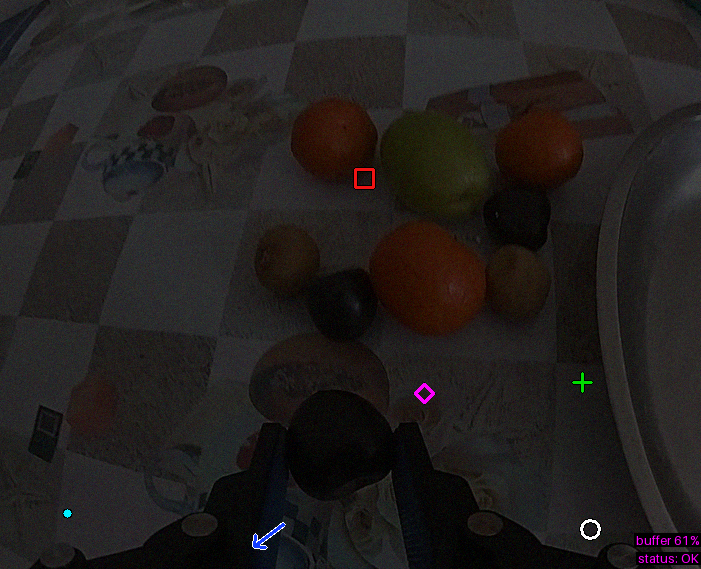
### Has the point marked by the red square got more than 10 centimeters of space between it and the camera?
Yes

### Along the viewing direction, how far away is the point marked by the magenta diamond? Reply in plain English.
That's 16.1 centimeters.

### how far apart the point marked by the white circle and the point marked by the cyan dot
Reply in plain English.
Best guess: 21.0 centimeters.

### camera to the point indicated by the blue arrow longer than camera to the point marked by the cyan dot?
No

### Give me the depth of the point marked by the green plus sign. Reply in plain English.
Maybe 15.2 centimeters.

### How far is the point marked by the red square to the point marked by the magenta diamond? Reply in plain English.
9.8 centimeters or so.

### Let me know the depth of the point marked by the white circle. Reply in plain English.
I'd estimate 12.9 centimeters.

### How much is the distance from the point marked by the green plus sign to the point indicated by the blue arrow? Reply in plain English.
About 13.0 centimeters apart.

